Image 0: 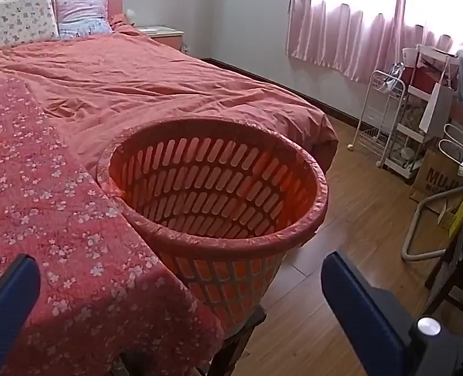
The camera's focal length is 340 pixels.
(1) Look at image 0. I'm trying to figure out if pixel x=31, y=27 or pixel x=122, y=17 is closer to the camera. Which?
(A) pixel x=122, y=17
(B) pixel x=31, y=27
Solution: (B) pixel x=31, y=27
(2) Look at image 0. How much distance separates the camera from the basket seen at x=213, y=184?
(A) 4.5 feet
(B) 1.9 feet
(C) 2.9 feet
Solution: (B) 1.9 feet
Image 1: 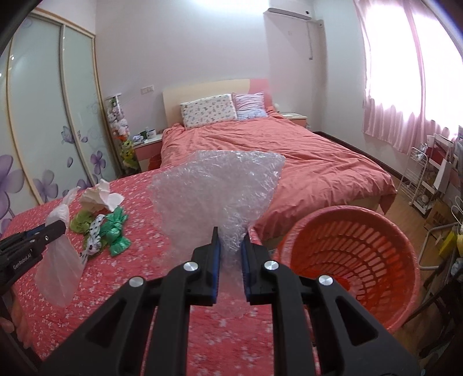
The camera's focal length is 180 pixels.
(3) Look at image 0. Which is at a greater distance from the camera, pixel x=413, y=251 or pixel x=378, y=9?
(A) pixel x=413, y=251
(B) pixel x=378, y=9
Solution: (B) pixel x=378, y=9
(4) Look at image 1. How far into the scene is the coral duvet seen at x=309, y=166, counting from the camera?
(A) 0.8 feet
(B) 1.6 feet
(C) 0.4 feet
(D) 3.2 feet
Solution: (D) 3.2 feet
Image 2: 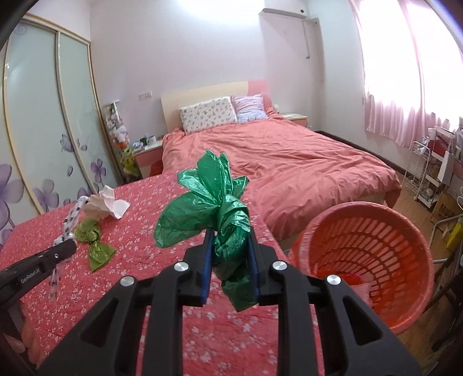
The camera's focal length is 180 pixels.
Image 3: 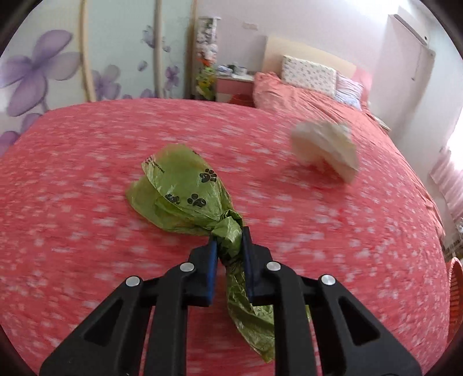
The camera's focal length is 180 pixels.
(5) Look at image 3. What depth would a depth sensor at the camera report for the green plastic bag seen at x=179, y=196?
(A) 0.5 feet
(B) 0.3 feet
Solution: (A) 0.5 feet
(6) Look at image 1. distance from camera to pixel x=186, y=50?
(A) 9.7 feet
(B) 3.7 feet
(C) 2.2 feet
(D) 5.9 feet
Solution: (D) 5.9 feet
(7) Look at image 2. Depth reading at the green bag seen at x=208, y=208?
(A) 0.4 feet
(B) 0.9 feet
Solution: (A) 0.4 feet
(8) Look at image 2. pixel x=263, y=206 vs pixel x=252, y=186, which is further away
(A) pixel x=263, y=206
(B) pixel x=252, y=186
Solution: (B) pixel x=252, y=186
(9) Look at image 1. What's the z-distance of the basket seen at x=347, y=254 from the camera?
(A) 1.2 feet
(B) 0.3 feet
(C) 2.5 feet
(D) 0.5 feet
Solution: (A) 1.2 feet
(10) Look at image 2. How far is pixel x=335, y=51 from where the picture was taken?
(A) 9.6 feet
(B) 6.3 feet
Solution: (B) 6.3 feet
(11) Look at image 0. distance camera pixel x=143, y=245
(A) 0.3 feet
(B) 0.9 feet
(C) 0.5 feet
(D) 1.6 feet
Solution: (B) 0.9 feet
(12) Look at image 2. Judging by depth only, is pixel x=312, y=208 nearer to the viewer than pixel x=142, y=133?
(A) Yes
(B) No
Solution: (A) Yes
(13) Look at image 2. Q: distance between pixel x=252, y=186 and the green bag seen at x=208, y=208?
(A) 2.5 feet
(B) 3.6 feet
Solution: (A) 2.5 feet
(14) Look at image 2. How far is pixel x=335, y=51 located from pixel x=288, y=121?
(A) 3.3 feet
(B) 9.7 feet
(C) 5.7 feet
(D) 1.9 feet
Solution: (C) 5.7 feet
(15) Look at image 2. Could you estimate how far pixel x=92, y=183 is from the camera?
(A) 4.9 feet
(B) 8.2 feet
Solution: (A) 4.9 feet
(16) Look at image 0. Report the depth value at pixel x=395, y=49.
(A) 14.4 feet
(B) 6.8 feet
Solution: (B) 6.8 feet
